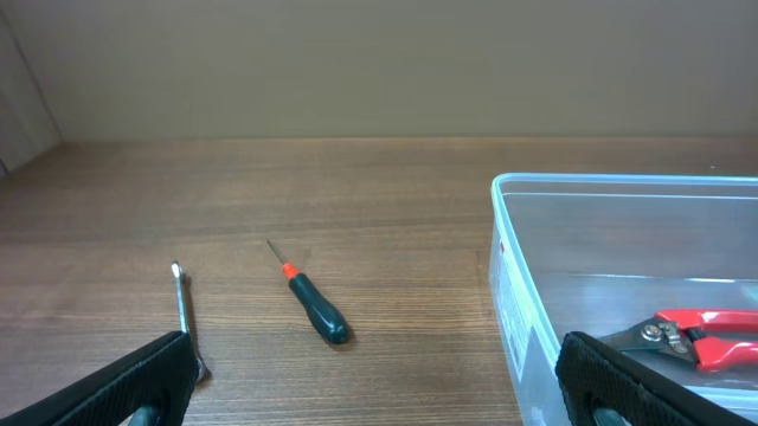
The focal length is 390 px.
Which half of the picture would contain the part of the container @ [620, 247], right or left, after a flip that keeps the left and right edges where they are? right
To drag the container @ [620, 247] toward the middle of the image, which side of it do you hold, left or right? left
